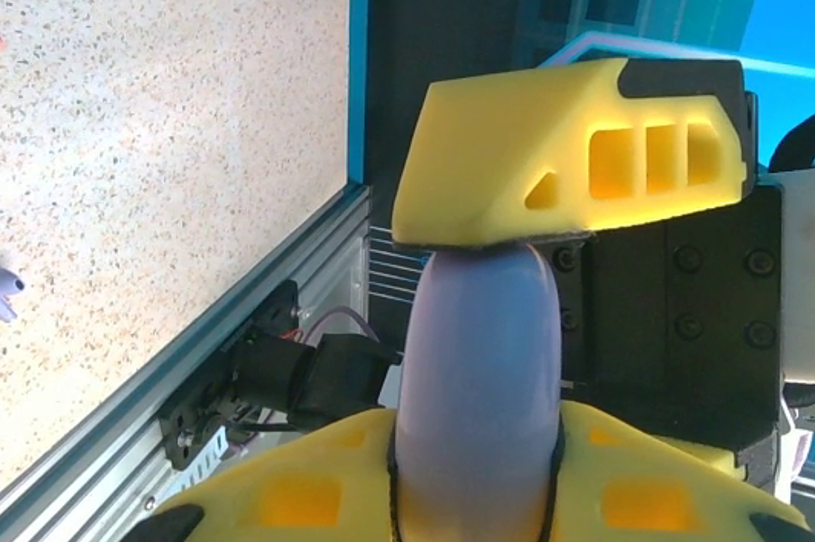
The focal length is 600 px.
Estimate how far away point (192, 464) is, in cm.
49.7
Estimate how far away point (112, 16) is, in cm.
33.1
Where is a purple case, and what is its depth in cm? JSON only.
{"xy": [478, 420], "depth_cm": 6.6}
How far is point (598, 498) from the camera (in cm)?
6.4
